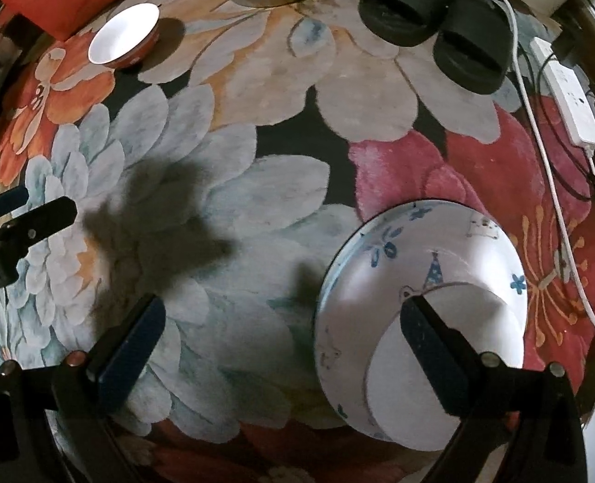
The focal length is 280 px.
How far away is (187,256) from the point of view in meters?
0.253

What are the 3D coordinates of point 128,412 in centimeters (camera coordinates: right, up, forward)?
(-18.9, -20.2, 24.0)

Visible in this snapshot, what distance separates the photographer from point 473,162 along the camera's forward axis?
0.248 meters

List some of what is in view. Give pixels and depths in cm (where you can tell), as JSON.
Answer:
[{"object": "white power strip", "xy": [568, 103]}, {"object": "white bowl", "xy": [467, 324], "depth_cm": 14.7}]

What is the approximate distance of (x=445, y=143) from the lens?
0.251 meters

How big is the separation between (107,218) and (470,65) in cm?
45.0

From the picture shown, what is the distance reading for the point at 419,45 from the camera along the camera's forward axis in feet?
0.862

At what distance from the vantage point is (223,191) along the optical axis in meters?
0.257

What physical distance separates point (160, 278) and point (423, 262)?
0.238 metres

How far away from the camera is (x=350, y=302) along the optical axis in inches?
7.84

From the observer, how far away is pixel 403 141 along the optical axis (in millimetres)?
253

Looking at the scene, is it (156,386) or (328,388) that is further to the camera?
(156,386)

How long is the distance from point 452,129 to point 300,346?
26.5 centimetres

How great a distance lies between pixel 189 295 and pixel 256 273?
0.068 metres

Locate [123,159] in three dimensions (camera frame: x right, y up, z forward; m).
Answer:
(-0.195, 0.090, 0.266)

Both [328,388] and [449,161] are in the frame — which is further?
[449,161]

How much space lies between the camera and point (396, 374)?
5.79 inches
